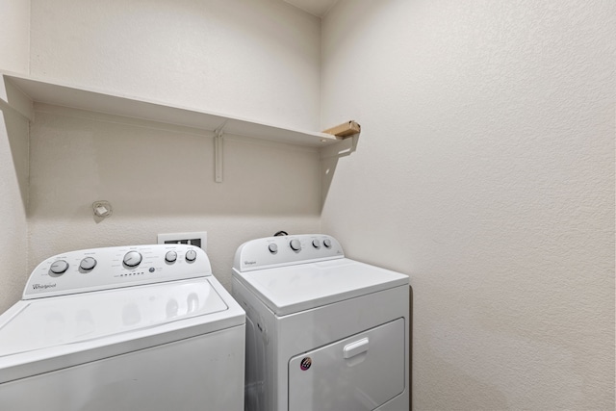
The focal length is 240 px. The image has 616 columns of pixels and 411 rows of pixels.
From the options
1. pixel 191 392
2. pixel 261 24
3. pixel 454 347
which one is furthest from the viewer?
pixel 261 24

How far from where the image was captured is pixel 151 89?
47.9 inches

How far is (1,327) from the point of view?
0.63 metres

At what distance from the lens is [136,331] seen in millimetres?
611

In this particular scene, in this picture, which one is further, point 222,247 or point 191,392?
point 222,247

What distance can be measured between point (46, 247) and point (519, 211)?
184cm

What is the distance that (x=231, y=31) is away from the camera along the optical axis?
56.9 inches

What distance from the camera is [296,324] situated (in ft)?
2.58

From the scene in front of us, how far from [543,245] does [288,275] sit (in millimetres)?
938

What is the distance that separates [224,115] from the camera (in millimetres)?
1156

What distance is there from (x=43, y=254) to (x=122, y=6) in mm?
1208

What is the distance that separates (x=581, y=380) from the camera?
2.22 feet

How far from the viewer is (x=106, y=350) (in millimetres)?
558

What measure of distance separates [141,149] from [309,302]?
1115 mm

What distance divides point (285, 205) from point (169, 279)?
825mm

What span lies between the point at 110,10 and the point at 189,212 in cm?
103

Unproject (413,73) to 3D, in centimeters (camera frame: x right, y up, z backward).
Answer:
(50, 63, -113)

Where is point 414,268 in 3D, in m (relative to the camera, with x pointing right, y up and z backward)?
(0.50, -0.29, -1.12)

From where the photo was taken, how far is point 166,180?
1257 millimetres

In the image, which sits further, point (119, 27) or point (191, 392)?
point (119, 27)

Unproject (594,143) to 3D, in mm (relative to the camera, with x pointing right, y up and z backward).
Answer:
(798, 172, -664)

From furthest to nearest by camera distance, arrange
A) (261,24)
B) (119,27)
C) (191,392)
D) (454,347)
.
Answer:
(261,24)
(119,27)
(454,347)
(191,392)

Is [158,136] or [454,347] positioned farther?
[158,136]
